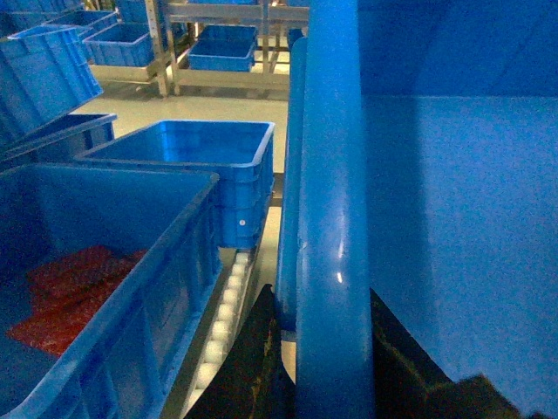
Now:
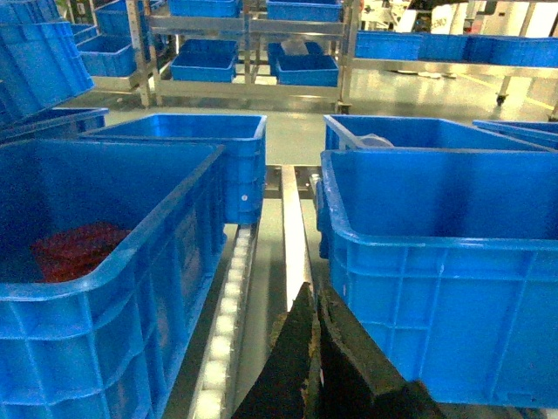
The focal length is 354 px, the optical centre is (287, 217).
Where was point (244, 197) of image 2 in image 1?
[242, 222]
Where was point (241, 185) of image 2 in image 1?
[239, 210]
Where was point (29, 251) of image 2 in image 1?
[26, 278]
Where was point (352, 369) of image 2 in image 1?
on the gripper
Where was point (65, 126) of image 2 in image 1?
[70, 138]
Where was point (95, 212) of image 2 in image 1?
[93, 236]
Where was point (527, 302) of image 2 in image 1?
out of view
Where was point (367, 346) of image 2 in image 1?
on the gripper
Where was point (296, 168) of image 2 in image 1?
hidden
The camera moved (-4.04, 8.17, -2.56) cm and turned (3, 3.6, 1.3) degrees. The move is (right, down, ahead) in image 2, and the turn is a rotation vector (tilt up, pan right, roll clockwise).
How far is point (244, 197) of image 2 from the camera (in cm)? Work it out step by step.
Match in image 1: (242, 222)
Lens distortion: small
With the camera's turn undone = (242, 222) rotated by (-3, -3.6, -1.3) degrees = (219, 242)
Parallax in y = 242 - 197 = 45 px
Pixels from centre = 242 - 217 = 25 px
Depth = (focal length · move down - pixels from centre · move ahead) / parallax = (354 · 8.17 - 25 · (-2.56)) / 45 = (2892.18 - (-64)) / 45 = 2956.18 / 45 = 65.7 cm
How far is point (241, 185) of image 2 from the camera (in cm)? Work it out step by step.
Match in image 1: (239, 210)
Lens distortion: small
With the camera's turn undone = (239, 210) rotated by (-3, -3.6, -1.3) degrees = (216, 230)
Parallax in y = 230 - 185 = 45 px
Pixels from centre = 230 - 217 = 13 px
Depth = (focal length · move down - pixels from centre · move ahead) / parallax = (354 · 8.17 - 13 · (-2.56)) / 45 = (2892.18 - (-33.28)) / 45 = 2925.46 / 45 = 65.0 cm
